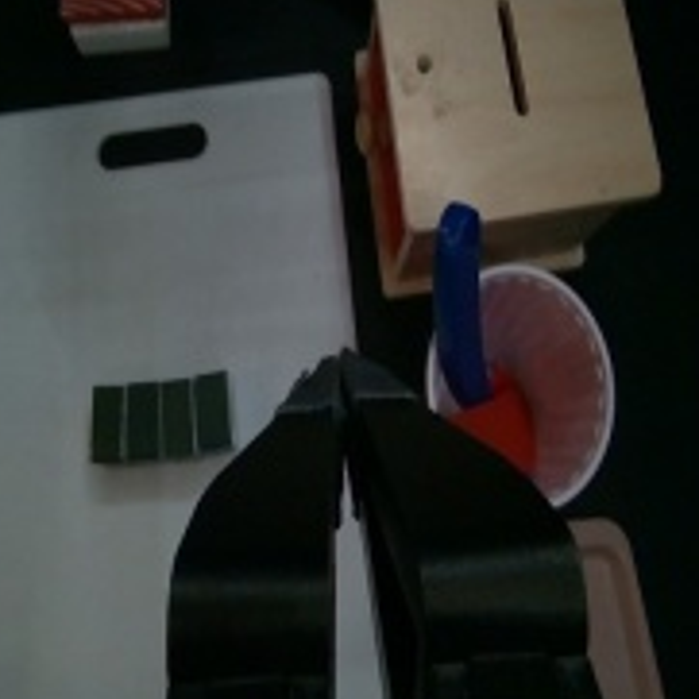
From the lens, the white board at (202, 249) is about 44.3 cm away.
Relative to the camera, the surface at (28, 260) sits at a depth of 43.1 cm.
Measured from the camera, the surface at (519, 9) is 37.5 cm away.
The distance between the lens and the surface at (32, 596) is 39.4 cm.
